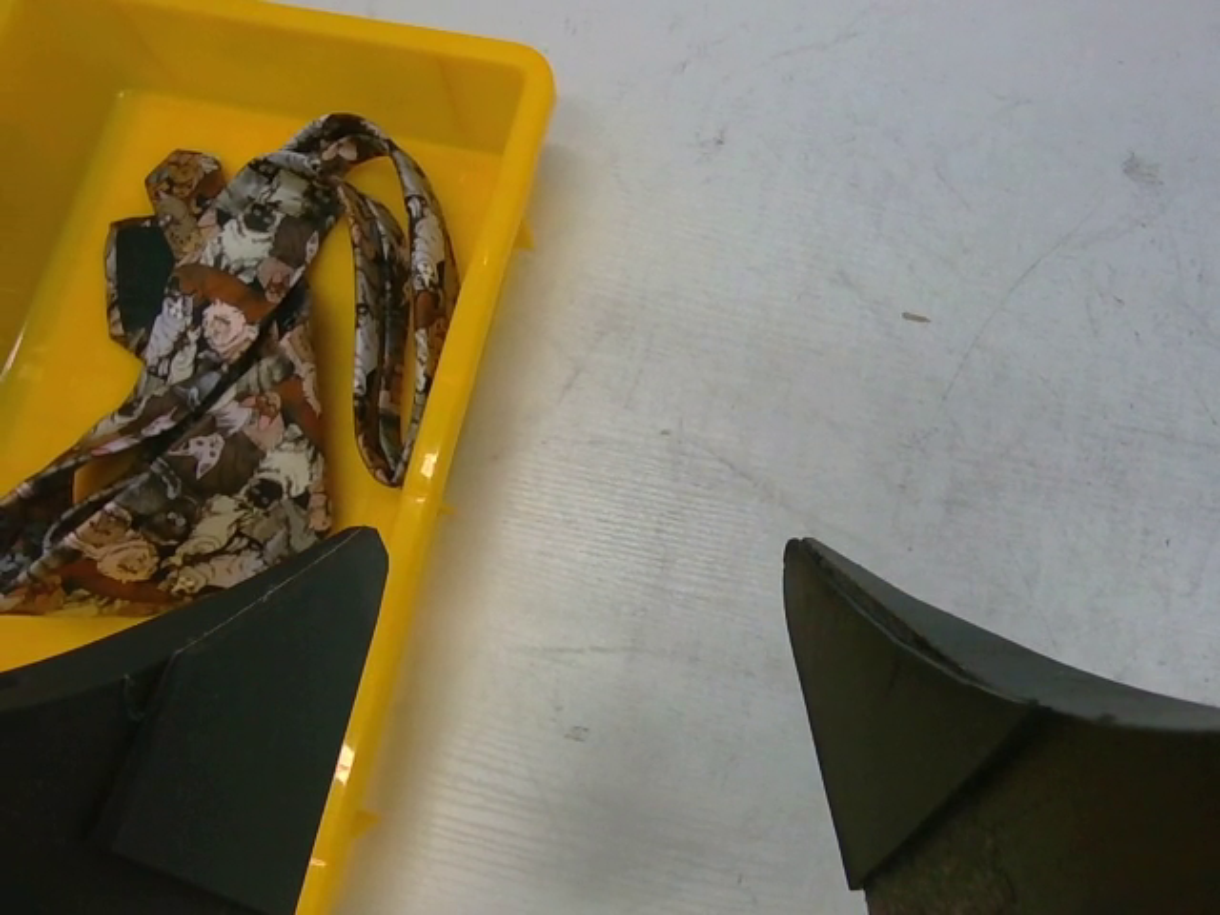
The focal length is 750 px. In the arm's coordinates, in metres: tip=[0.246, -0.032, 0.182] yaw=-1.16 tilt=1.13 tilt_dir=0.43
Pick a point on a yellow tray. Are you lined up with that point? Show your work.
Yellow tray: pixel (111, 84)
Where the gripper would land if it went straight down: (610, 603)
Offset right in the image ≈ -0.247 m
Offset up in the image ≈ 0.244 m
Image right, in the arm's axes = (cos(yaw), sin(yaw)) = (cos(-1.16), sin(-1.16)) = (0.399, -0.917)
Image up, in the arm's axes = (-sin(yaw), cos(yaw)) = (0.917, 0.399)
Move = offset right · image right + offset up · image up = -0.247 · (0.399, -0.917) + 0.244 · (0.917, 0.399) = (0.125, 0.324) m
New position = tip + move = (0.246, -0.032) + (0.125, 0.324) = (0.371, 0.292) m
Distance to move = √(0.125² + 0.324²) = 0.347 m
Lined up (within 0.02 m)? 0.347 ≥ 0.02, so no
